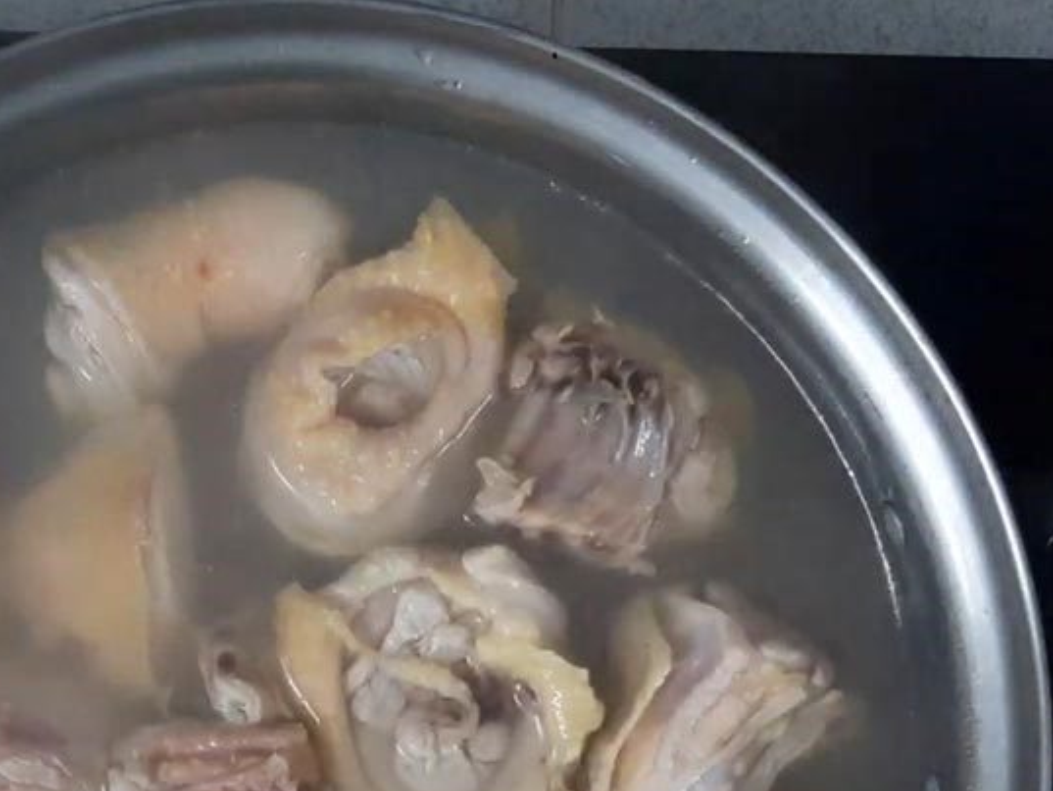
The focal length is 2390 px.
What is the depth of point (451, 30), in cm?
46.8
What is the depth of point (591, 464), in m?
0.50
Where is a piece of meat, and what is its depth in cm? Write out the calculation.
Pixel: (377, 391)
Edge pixels: (299, 544), (467, 226)
Size in pixels = sqrt((467 - 299)^2 + (544 - 226)^2) = 360 px
Actual size: about 7.6 cm
Depth = focal length * actual size / size in pixels = 2390 * 7.6 / 360 = 50.5 cm
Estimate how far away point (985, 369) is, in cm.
52.2
